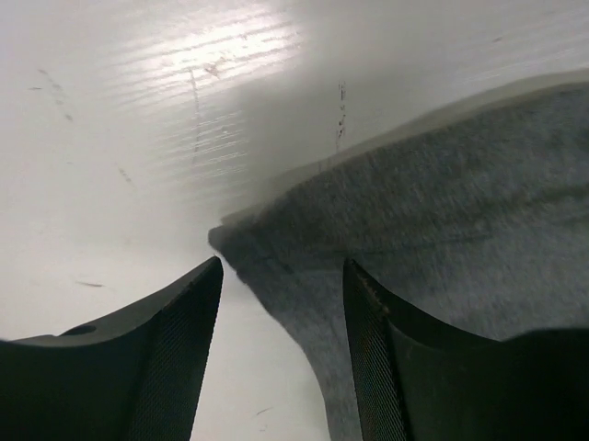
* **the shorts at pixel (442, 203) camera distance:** 144 mm
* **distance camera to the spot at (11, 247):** 173 mm
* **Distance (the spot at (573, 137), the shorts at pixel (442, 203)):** 50 mm
